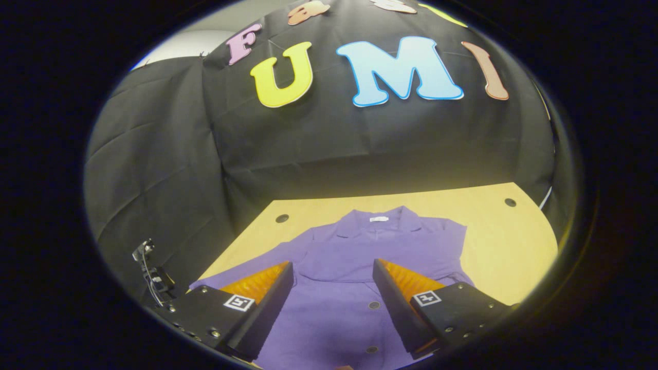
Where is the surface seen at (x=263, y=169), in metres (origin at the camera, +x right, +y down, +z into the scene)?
(-0.313, -0.107, 0.731)

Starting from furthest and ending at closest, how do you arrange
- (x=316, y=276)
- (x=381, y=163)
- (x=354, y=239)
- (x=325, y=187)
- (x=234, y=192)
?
(x=234, y=192), (x=325, y=187), (x=381, y=163), (x=354, y=239), (x=316, y=276)

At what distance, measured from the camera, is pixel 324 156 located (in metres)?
0.59

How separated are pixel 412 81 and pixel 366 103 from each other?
175 millimetres

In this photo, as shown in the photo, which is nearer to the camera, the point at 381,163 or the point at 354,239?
the point at 354,239

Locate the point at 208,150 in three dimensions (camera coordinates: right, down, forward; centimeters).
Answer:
(-72.8, -26.4, 76.3)

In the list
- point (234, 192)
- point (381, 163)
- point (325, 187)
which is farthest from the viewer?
point (234, 192)

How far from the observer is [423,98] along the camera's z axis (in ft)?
1.18

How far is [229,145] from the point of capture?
73.7 centimetres

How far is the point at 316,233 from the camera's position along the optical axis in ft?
1.55

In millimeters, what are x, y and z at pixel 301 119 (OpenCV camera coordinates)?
(-105, -290, 548)

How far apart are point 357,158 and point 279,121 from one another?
347mm

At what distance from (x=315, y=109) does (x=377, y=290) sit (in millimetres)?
609

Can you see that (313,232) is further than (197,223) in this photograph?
No

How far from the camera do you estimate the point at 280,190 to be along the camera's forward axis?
763 mm

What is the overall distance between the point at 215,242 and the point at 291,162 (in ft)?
2.48

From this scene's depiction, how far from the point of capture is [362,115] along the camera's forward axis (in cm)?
46.9

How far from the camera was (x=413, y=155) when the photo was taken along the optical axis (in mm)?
474

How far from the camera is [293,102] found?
1.705 ft

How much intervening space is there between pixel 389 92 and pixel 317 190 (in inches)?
19.71

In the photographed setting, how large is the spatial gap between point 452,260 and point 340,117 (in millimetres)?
547

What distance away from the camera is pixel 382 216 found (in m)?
0.47

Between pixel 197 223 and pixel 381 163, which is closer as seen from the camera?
pixel 381 163
